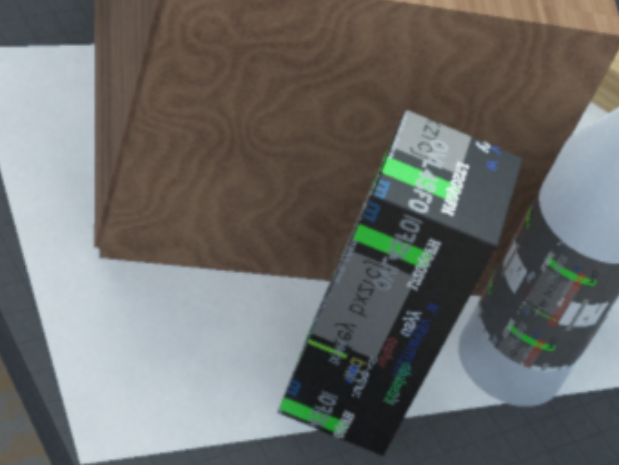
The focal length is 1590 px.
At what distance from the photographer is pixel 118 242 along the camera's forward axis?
1.02 m

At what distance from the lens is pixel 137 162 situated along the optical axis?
3.162 ft

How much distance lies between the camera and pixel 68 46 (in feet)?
3.77

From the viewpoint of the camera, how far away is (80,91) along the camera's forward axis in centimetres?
112.2

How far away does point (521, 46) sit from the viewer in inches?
36.08

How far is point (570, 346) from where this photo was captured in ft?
3.27

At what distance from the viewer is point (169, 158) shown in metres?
0.96

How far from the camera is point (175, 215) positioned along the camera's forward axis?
3.292ft
